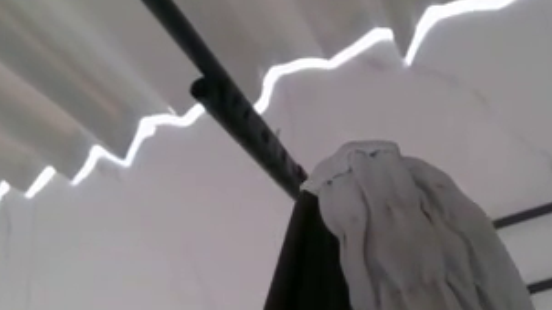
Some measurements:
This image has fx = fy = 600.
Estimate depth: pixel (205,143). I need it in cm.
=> around 156.0 centimeters
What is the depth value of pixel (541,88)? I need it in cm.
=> around 125.8 centimeters
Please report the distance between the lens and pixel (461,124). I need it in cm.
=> around 129.3 centimeters
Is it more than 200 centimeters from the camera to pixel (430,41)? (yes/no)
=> no
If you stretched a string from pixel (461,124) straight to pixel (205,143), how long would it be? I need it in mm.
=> around 645 millimeters
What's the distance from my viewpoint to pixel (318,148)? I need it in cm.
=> around 139.7 centimeters
